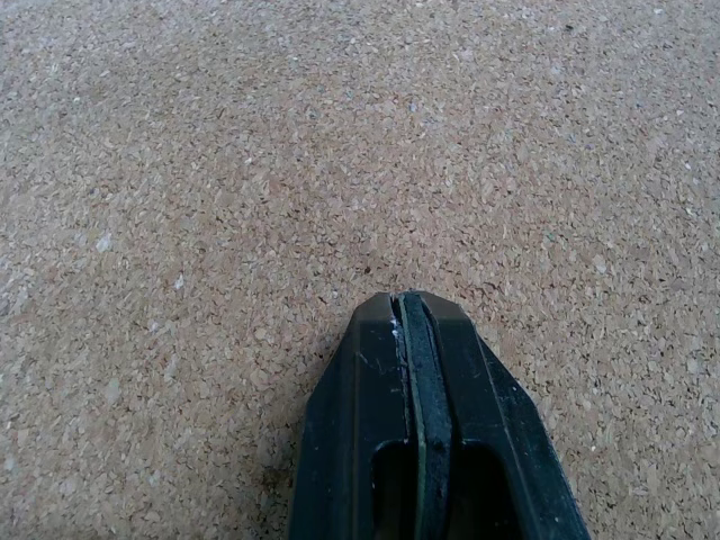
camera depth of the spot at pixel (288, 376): 3.9 inches.
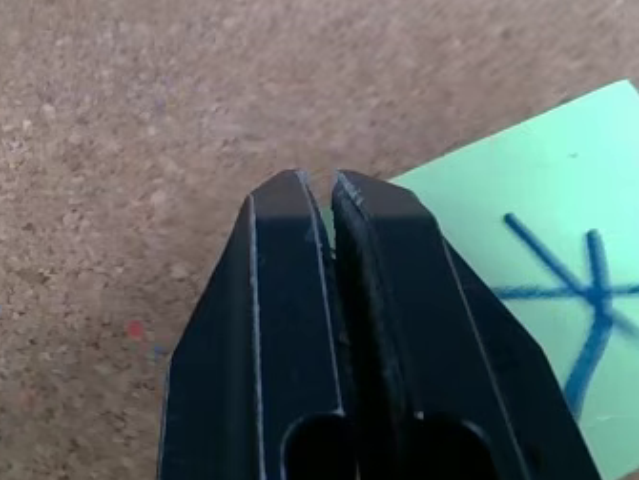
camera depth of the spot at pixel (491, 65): 5.9 inches.
